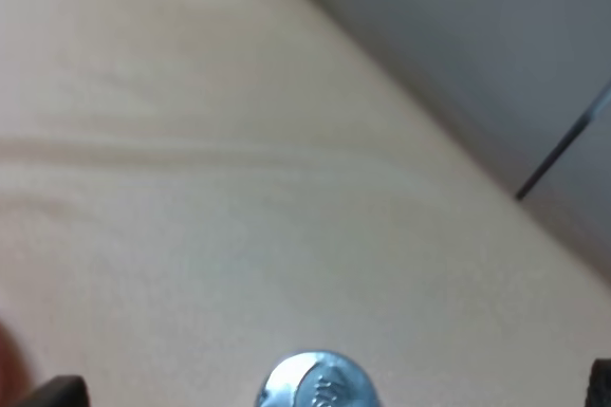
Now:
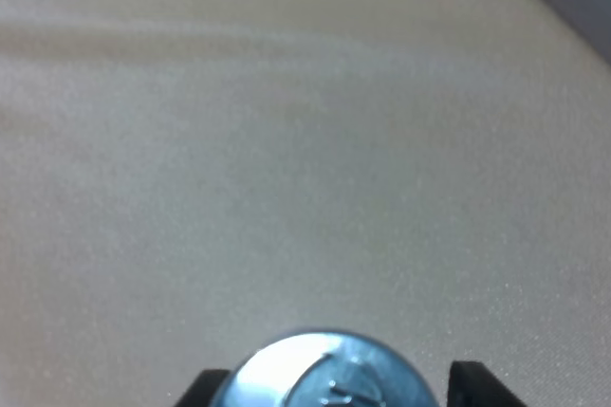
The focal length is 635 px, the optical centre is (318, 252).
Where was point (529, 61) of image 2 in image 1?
[432, 162]
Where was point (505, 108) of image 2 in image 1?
[415, 197]
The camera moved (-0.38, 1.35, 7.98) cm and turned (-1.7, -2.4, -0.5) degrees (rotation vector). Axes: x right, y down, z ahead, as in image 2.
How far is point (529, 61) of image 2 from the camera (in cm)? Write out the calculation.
In image 1: (432, 162)
Lens distortion: small
Without the rotation = (432, 162) rotated by (1.7, 2.4, 0.5) degrees = (461, 143)
Disparity in y = 143 - 61 = 82 px
Pixels from centre = 143 - 252 = -109 px
Depth = (focal length · move down - pixels from centre · move ahead) / disparity = (635 · 1.35 - (-109) · 7.98) / 82 = (857.25 - (-869.82)) / 82 = 1727.07 / 82 = 21.1 cm
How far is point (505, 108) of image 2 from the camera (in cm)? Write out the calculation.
In image 1: (415, 197)
Lens distortion: small
Without the rotation = (415, 197) rotated by (1.7, 2.4, 0.5) degrees = (443, 178)
Disparity in y = 178 - 108 = 70 px
Pixels from centre = 178 - 252 = -74 px
Depth = (focal length · move down - pixels from centre · move ahead) / disparity = (635 · 1.35 - (-74) · 7.98) / 70 = (857.25 - (-590.52)) / 70 = 1447.77 / 70 = 20.7 cm
